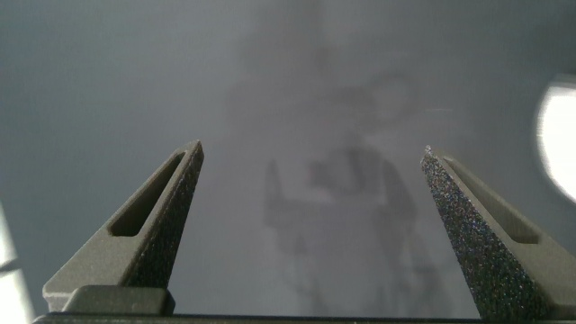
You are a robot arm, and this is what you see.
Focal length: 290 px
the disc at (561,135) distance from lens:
21.7 cm
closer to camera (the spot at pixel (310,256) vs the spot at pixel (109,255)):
the spot at pixel (109,255)
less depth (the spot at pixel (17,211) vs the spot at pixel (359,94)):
the spot at pixel (359,94)
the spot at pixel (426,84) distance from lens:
24.0 cm
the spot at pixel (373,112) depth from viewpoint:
24.8 cm
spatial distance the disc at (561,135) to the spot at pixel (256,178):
24.2 cm
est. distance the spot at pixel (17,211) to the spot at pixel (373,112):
38.6 cm
